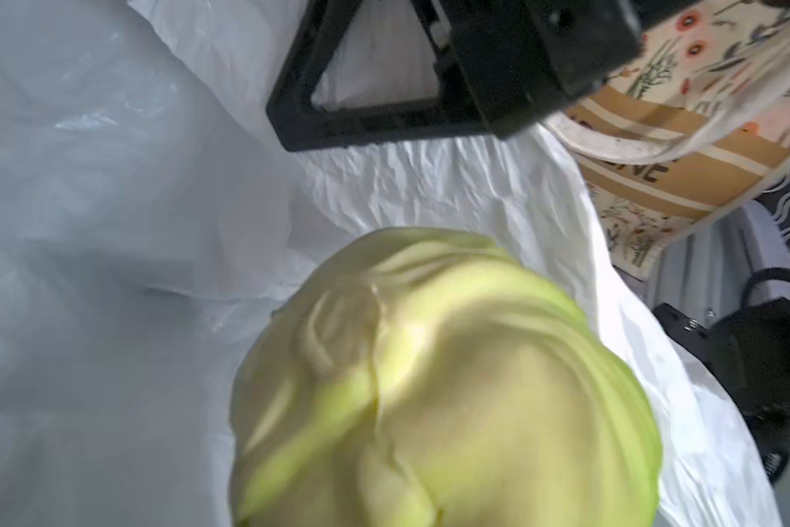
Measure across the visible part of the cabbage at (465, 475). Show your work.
True size ≈ 6.5 cm
Opposite edges: (233, 475), (659, 475)
Size in pixels = 659 - 233 = 426 px
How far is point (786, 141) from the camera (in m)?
0.350
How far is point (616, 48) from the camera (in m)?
0.075
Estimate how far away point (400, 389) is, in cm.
6.9
